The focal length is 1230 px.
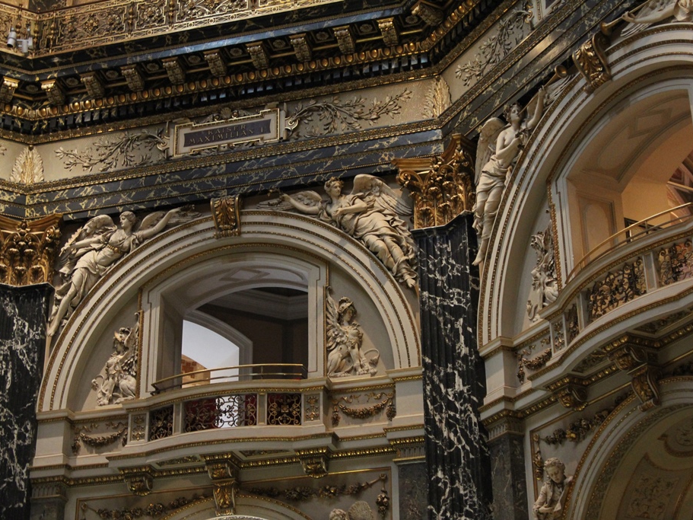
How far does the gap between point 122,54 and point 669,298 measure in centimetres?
1044

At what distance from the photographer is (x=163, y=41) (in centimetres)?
1954

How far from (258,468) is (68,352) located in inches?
142

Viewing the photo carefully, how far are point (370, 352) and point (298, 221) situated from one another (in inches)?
92.7

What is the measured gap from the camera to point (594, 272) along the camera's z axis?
548 inches

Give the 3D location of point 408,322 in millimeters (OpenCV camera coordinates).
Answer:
(874, 874, 17275)

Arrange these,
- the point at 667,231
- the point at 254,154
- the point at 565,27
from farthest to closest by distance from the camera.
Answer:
the point at 254,154 → the point at 565,27 → the point at 667,231

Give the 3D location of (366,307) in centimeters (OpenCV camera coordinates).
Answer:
(29, 70, 1790)

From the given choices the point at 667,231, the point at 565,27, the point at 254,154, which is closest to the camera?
the point at 667,231

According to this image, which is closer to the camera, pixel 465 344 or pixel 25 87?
pixel 465 344

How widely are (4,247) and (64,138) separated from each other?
2.17 m

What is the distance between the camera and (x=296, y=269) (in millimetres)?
18631

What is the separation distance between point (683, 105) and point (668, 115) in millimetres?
228

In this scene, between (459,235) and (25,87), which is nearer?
(459,235)

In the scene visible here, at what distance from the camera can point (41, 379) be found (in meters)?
18.5

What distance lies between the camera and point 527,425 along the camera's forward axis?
50.1ft

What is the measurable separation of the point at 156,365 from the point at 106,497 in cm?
204

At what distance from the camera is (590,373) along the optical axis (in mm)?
14229

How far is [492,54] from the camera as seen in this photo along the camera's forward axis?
17.3m

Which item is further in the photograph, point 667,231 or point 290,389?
point 290,389

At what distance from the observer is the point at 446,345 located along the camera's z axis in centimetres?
1647

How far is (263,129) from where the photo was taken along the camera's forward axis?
19292 millimetres

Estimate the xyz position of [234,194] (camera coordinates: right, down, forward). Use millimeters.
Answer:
(-1707, -999, 18842)
